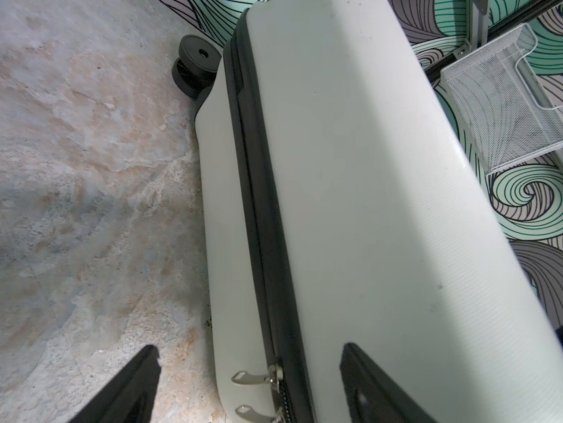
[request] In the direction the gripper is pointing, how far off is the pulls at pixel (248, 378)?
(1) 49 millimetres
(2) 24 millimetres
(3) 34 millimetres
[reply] (3)
